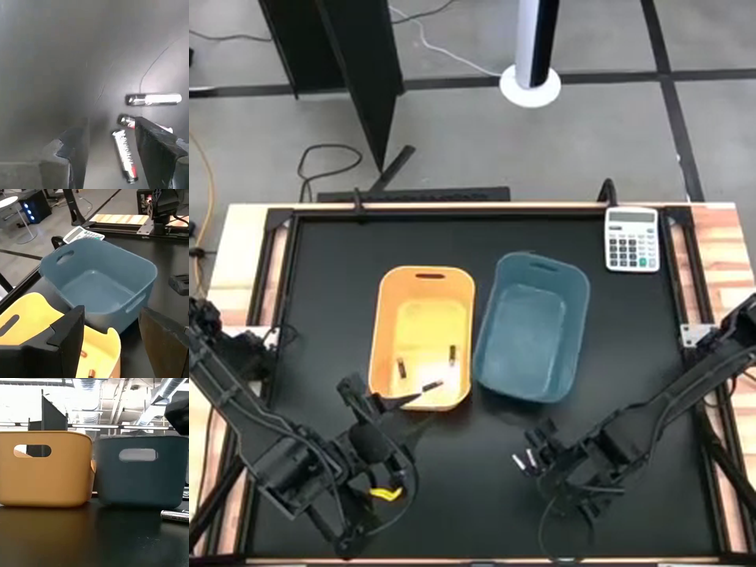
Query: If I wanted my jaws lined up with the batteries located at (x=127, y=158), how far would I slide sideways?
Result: Something like 1.8 cm right.
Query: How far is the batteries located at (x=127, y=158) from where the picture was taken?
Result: It's about 14.2 cm away.
